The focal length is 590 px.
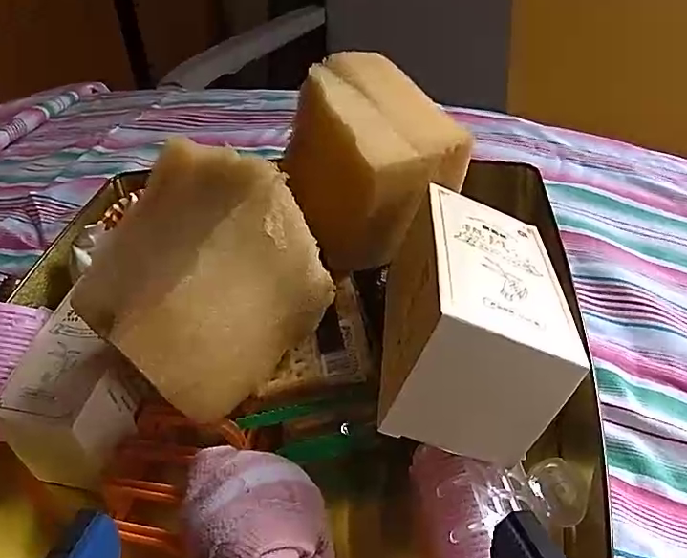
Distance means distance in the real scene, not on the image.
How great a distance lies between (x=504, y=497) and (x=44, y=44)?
49.00 inches

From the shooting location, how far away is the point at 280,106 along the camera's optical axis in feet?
1.90

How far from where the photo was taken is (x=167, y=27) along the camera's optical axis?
1357 millimetres

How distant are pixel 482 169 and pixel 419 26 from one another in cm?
79.9

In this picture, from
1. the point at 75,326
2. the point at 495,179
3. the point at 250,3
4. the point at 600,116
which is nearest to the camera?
the point at 75,326

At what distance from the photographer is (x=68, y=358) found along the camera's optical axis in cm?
22.3

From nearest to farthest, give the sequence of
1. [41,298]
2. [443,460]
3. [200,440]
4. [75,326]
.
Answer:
1. [443,460]
2. [200,440]
3. [75,326]
4. [41,298]

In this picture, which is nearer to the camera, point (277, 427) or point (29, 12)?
point (277, 427)

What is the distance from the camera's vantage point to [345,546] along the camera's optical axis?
206 mm

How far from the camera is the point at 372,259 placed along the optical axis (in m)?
0.27

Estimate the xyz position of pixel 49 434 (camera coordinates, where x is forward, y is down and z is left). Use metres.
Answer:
(0.200, 0.057, 0.113)

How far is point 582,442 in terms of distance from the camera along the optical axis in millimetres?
190

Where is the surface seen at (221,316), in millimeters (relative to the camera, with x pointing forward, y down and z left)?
(182, 12, 38)

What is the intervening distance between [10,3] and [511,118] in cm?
100.9

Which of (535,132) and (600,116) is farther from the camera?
(600,116)

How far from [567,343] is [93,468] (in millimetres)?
180

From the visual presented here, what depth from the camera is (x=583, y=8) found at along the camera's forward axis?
0.85m

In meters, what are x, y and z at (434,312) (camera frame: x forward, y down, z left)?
(0.165, 0.009, -0.026)

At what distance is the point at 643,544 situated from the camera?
0.614 ft

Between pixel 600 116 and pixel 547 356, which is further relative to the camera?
pixel 600 116

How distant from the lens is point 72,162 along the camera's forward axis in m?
0.55

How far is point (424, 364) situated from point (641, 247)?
0.834 ft

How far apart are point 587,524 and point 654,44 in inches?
35.71
